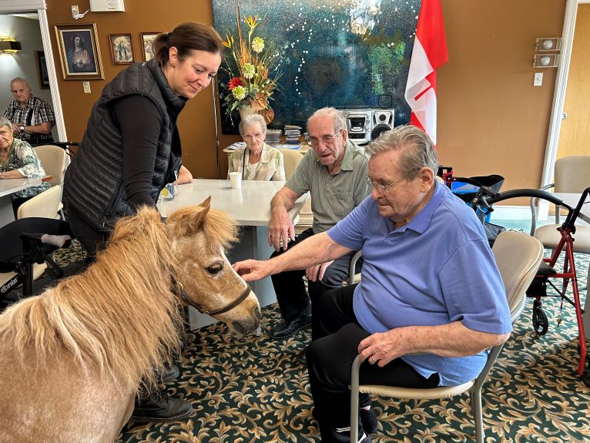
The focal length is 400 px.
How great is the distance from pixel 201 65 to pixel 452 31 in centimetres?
368

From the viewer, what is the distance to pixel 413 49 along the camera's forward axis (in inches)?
165

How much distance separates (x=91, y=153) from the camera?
1479 millimetres

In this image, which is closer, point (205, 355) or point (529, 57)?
point (205, 355)

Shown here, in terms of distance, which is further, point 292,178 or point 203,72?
point 292,178

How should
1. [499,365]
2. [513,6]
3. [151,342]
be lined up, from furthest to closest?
[513,6] → [499,365] → [151,342]

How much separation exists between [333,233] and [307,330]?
1.07 m

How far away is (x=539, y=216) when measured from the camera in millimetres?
4489

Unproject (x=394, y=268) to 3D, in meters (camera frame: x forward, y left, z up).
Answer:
(1.34, -0.33, -0.16)

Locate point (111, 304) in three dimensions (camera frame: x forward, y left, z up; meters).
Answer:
(0.98, 0.44, -0.20)

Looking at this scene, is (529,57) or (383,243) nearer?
(383,243)

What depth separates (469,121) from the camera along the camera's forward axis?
445 centimetres

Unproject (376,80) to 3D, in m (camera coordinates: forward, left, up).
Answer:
(4.44, -0.90, 1.55)

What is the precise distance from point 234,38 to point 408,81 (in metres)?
1.96

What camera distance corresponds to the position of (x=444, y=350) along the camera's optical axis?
1169mm

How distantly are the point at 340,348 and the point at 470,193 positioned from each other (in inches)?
91.0

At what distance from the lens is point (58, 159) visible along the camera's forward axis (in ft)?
12.4

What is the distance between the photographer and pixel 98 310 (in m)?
0.97

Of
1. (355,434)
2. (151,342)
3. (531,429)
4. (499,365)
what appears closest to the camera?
(151,342)

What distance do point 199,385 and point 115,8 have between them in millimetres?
4264

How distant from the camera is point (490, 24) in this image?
13.7 feet

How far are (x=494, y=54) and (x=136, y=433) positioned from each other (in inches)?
181

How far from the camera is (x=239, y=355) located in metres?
2.31
